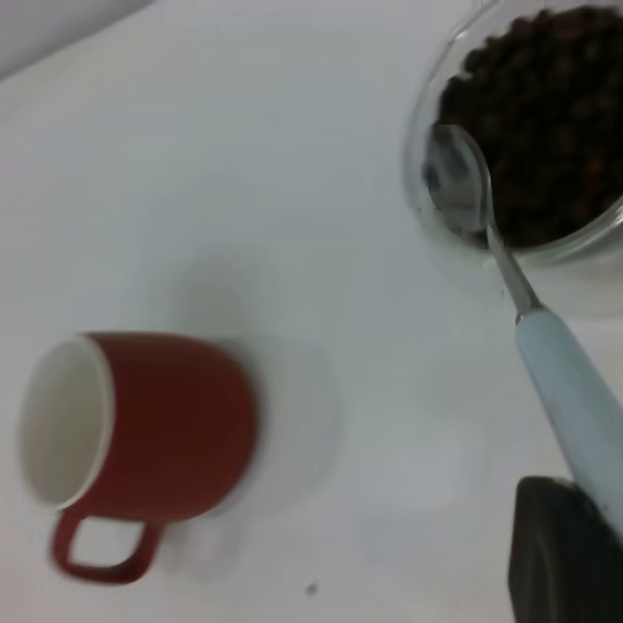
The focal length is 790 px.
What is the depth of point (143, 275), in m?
0.482
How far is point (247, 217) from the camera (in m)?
0.425
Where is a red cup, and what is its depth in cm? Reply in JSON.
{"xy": [138, 427], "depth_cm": 33.7}
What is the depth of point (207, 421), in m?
0.364
